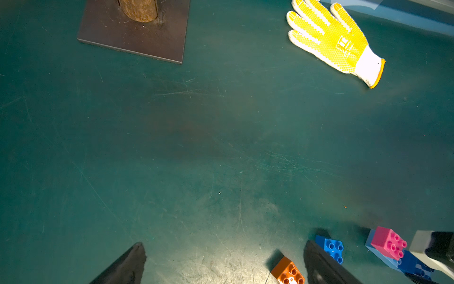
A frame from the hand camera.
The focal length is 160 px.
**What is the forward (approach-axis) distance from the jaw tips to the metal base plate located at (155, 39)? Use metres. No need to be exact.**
0.23 m.

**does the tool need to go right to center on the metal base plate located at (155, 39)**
No.

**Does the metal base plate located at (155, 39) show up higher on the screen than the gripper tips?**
Yes.

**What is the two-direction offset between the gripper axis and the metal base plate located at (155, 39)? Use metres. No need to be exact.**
Left by 0.11 m, then up by 0.12 m.

